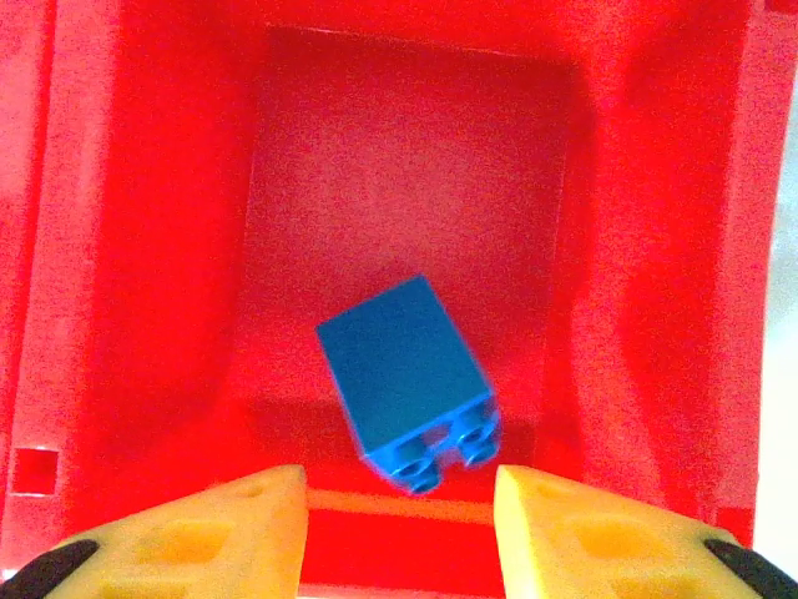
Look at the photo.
The blue lego — how wide is it in reality in cm?

3.3

Can you tell how far the blue lego is from the camera in cm?

11.7

